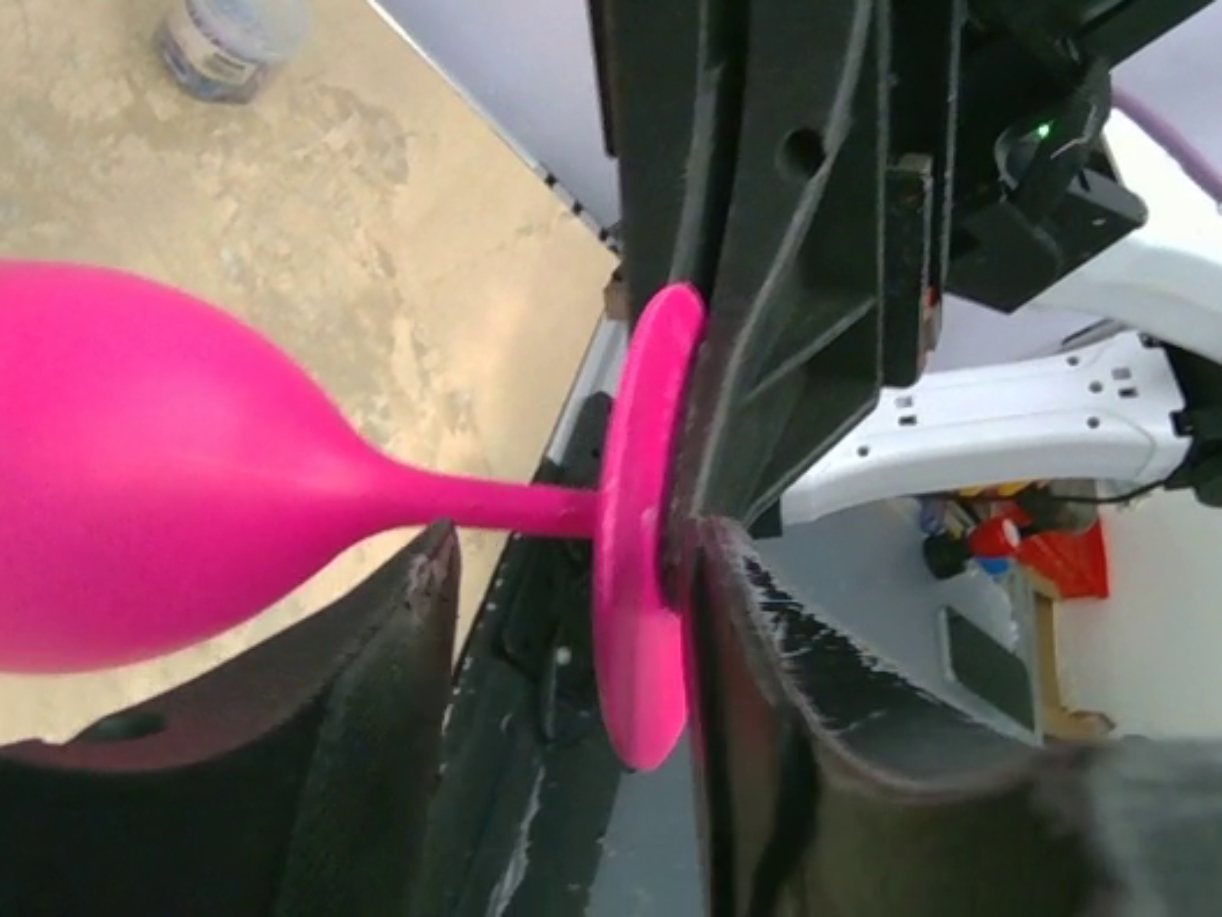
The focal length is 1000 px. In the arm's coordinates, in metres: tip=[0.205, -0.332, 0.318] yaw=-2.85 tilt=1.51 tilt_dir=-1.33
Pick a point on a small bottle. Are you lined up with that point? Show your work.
Small bottle: pixel (234, 24)
Where the gripper would land, going straight down: (590, 538)
Gap right in the picture ≈ -0.038 m
Gap up in the picture ≈ 0.373 m
Picture right, in the arm's axes = (cos(yaw), sin(yaw)) = (cos(-2.85), sin(-2.85)) = (-0.958, -0.287)
Picture up, in the arm's axes = (-sin(yaw), cos(yaw)) = (0.287, -0.958)
Move = gap right × picture right + gap up × picture up = -0.038 × (-0.958, -0.287) + 0.373 × (0.287, -0.958) = (0.143, -0.346) m
New position = tip + move = (0.205, -0.332) + (0.143, -0.346) = (0.348, -0.678) m
Length of the move = √(0.143² + (-0.346)²) = 0.374 m
Lined up (within 0.02 m)? 0.374 ≥ 0.02, so no
